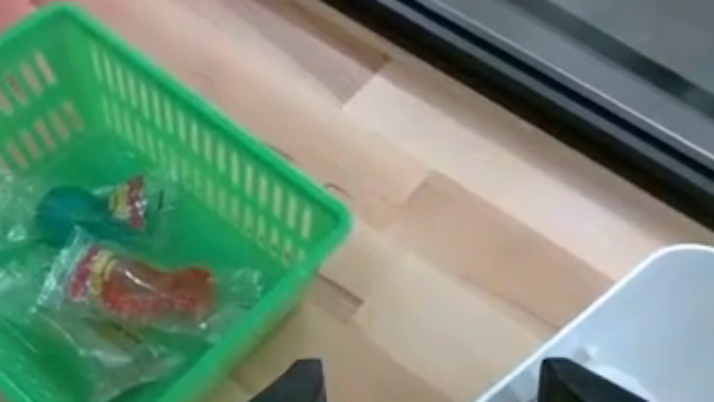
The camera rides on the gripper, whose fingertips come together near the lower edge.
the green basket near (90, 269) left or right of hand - left
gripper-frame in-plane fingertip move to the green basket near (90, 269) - left 11.9 centimeters and down 2.4 centimeters
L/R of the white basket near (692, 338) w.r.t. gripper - right
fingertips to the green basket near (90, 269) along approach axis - 13.1 centimeters
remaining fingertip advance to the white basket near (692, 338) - 10.7 centimeters
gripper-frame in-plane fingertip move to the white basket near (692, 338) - right 9.2 centimeters and down 4.0 centimeters
